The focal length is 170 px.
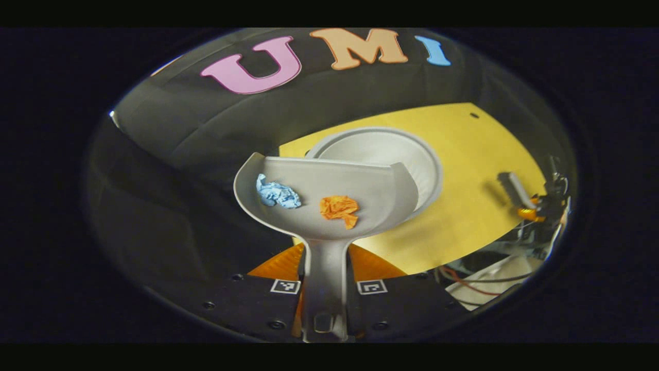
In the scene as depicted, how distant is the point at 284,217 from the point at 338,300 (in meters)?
0.113

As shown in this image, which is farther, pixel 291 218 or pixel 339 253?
pixel 291 218

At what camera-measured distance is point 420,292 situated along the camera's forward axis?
5.4 cm

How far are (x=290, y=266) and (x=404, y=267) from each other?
0.350 m

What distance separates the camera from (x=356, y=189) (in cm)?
19.6

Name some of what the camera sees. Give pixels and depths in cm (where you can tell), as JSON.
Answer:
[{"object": "blue paper wad", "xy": [277, 195]}, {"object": "white ribbed garbage bin", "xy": [412, 150]}, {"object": "desktop", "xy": [474, 206]}, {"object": "grey dustpan", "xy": [370, 191], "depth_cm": 19.4}, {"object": "broom", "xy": [512, 188]}, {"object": "orange paper wad", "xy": [339, 207]}]

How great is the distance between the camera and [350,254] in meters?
0.115

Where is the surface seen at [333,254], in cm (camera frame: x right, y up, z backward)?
(0.3, -5.9, -11.4)

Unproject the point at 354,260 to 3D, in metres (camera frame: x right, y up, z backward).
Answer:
(0.018, -0.060, -0.106)

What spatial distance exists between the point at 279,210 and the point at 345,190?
8.1 cm

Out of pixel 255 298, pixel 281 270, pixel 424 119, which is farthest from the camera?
pixel 424 119

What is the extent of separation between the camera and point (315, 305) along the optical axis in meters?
0.078

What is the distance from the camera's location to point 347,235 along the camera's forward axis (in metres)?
0.158

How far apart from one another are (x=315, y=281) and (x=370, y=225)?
0.093m

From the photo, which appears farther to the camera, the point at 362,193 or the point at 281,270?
the point at 362,193

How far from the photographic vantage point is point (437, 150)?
1.365 ft

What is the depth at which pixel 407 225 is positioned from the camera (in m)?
0.367

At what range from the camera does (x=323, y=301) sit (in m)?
0.082
